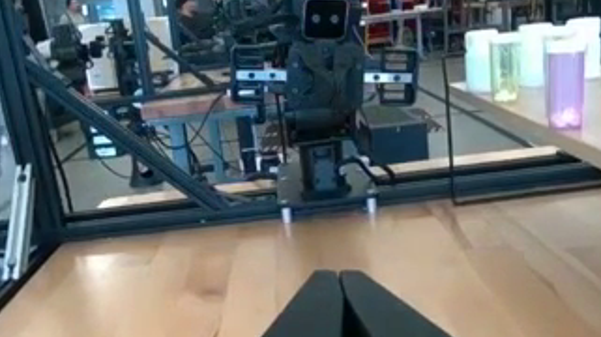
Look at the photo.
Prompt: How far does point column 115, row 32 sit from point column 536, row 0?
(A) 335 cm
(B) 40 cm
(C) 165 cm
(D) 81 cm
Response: A

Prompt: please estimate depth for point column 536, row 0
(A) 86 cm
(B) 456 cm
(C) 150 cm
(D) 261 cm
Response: B

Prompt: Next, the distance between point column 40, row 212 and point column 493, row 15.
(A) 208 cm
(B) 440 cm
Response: B

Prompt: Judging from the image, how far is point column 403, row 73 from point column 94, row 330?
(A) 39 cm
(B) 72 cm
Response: A

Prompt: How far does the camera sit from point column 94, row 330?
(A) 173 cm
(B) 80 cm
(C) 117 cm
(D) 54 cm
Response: D

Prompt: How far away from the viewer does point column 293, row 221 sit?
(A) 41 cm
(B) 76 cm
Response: B

